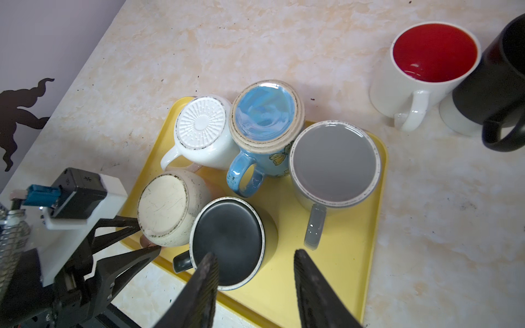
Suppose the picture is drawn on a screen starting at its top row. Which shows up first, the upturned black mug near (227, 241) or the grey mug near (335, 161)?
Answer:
The grey mug
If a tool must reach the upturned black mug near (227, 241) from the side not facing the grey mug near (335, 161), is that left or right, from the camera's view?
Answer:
Left
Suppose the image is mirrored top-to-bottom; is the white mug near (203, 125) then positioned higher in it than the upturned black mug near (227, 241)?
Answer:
No
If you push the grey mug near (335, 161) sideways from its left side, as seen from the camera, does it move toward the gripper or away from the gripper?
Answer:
Away from the gripper
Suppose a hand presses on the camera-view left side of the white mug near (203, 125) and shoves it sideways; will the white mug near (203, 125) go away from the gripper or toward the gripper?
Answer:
Toward the gripper
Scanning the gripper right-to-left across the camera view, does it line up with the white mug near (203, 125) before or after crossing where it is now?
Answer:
After
